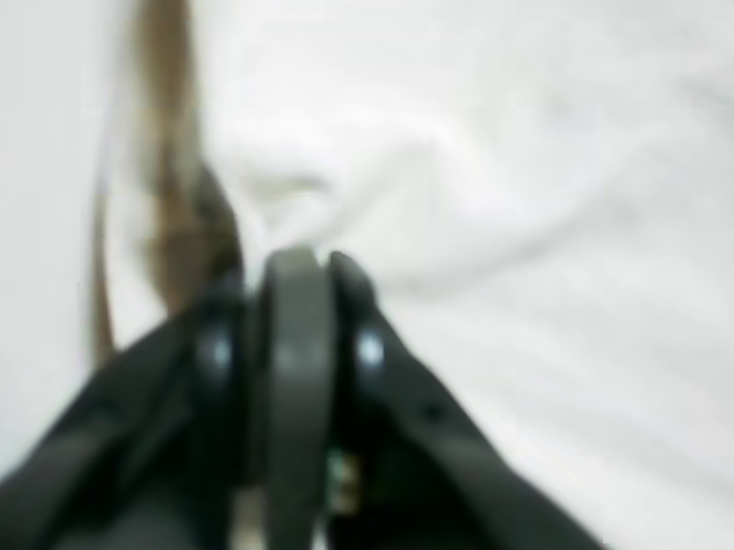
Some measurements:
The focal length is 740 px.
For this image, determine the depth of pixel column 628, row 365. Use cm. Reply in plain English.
About 14.0 centimetres.
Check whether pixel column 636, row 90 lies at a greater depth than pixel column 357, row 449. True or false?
True.
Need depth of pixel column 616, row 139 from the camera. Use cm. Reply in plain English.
That's 13.7 centimetres.
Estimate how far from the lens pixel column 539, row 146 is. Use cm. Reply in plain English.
Somewhere near 13.7 centimetres.
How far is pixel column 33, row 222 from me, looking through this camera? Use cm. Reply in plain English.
Estimated at 13.7 centimetres.
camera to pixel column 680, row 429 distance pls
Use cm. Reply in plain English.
I'd estimate 14.1 centimetres.
